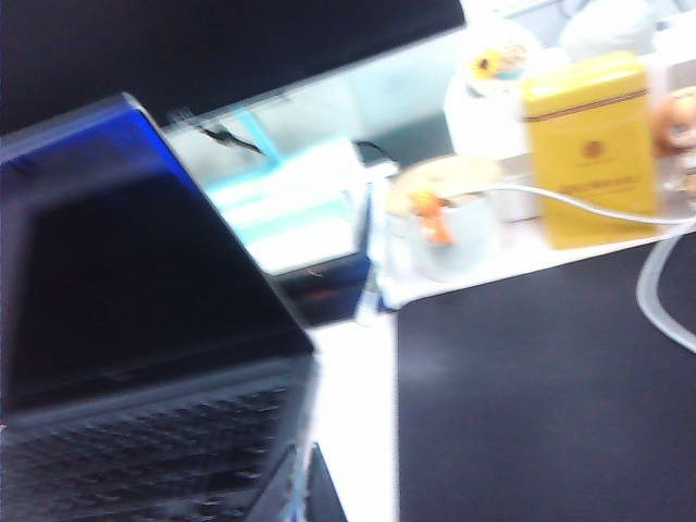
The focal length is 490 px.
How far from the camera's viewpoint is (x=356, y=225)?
0.46 meters

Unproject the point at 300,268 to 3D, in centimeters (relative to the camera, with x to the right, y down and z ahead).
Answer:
(-4.8, 0.8, 44.3)

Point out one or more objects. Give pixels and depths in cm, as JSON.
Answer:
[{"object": "lid", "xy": [120, 273], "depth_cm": 31.7}]

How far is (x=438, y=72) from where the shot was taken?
0.60 m

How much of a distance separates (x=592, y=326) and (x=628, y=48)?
232 millimetres

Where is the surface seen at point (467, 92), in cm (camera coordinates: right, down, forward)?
(10.3, -15.3, 45.5)

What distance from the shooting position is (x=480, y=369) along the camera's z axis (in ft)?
1.07

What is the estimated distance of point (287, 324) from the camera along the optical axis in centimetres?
35.8

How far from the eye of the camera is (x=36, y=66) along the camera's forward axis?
43.7cm

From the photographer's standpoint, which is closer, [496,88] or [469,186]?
[469,186]

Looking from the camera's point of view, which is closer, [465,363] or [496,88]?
[465,363]

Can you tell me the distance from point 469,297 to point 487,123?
159 mm

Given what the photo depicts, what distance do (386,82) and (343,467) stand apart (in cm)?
46.5

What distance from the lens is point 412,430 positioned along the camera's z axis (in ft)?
0.99

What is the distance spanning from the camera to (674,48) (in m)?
0.38

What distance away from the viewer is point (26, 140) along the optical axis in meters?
0.24

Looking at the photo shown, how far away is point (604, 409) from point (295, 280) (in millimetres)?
257

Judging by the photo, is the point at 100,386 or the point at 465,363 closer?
the point at 465,363
